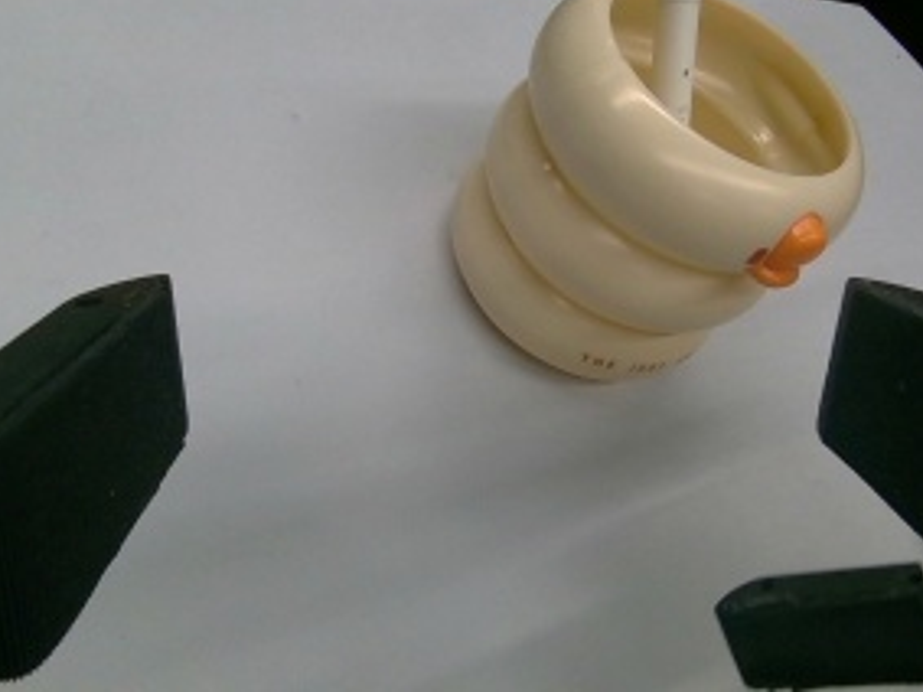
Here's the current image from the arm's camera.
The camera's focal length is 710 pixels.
- Ignore everything else; how wide is the cream holder in cm?
- approximately 9.7 centimeters
- Which of the white pen or the orange duck beak is the shorter distance from the camera?
- the orange duck beak
